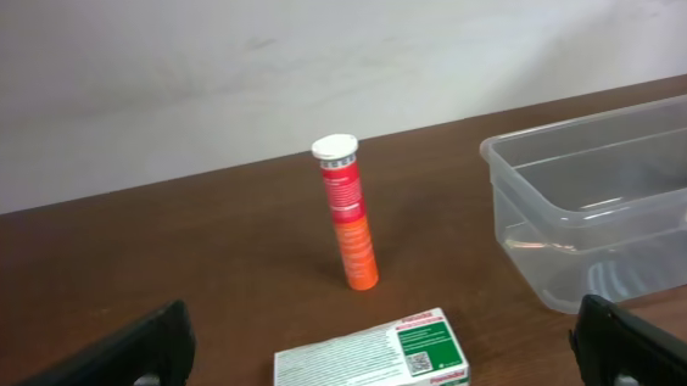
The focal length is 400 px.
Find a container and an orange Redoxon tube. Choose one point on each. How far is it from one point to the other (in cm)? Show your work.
Container: at (614, 233), depth ≈ 25.2 cm
Orange Redoxon tube: at (333, 149), depth ≈ 28.6 cm
Gap in the image plane ≈ 19.3 cm
Depth gap = 28.6 - 25.2 = 3.4 cm
Total distance = √(gap in the image plane² + depth gap²) = √(19.3² + 3.4²) = 19.6 cm
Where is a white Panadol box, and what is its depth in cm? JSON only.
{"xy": [398, 359], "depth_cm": 25.2}
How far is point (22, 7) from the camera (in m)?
0.479
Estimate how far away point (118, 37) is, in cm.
51.1
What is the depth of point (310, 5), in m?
0.537
